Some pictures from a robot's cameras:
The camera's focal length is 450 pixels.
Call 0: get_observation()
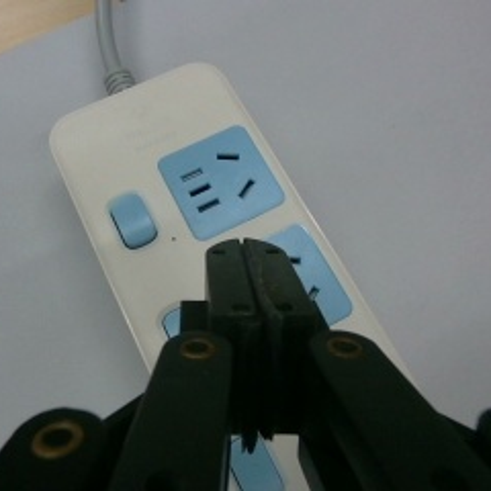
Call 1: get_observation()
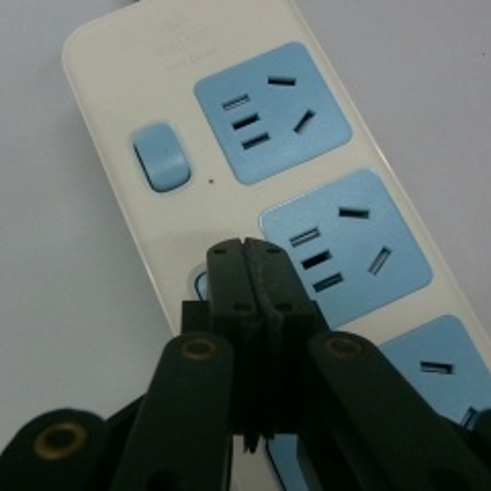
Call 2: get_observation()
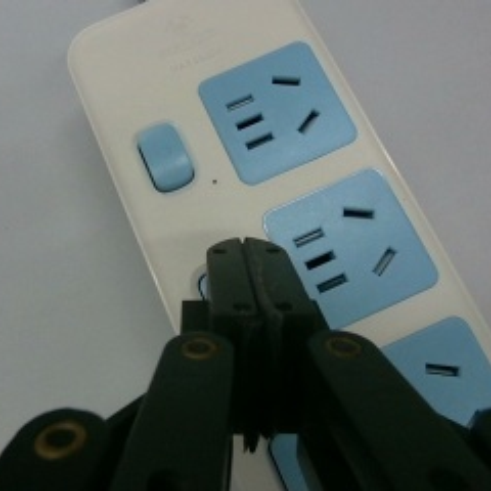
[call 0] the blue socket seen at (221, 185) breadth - 3 centimetres
